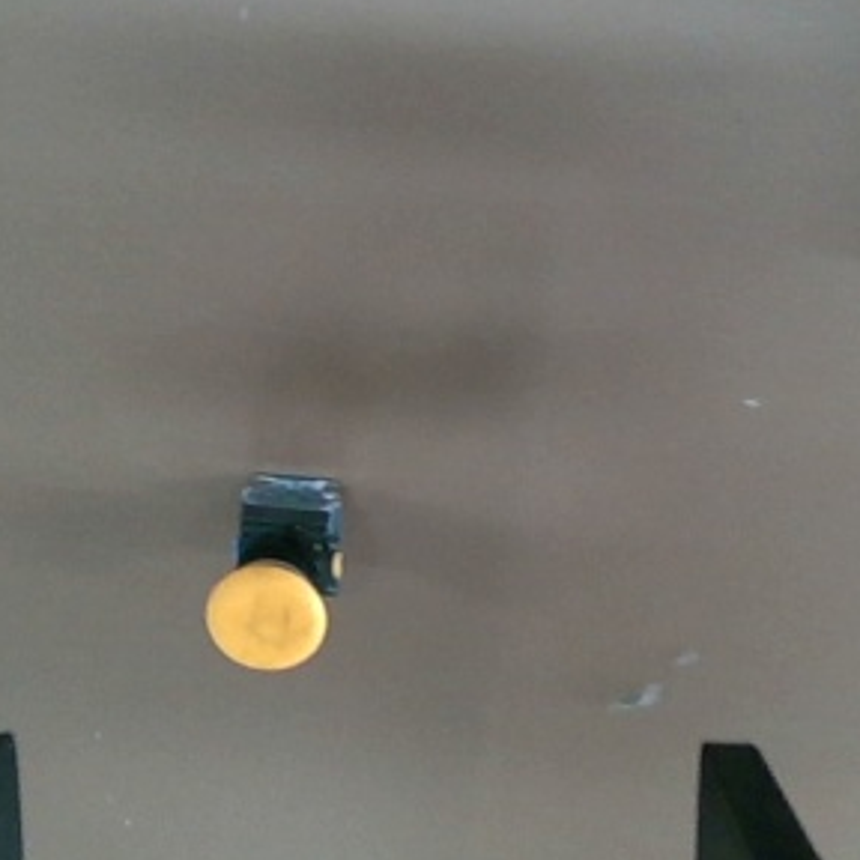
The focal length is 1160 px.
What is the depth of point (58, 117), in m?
0.400
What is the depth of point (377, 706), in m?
0.482
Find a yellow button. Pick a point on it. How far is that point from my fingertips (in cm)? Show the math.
Where the fingertips would meet: pixel (370, 771), depth ~ 16.4 cm
Yellow button: pixel (264, 613), depth ~ 37.6 cm
Forward = object depth - fingertip depth = 37.6 - 16.4 = 21.2 cm
Right of the fingertips ~ -4.8 cm
Down from the fingertips ~ 2.6 cm
Total distance = sqrt(forward**2 + right**2 + down**2) = sqrt(21.2**2 + (-4.8)**2 + 2.6**2) = 21.9 cm
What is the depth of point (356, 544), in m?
0.456
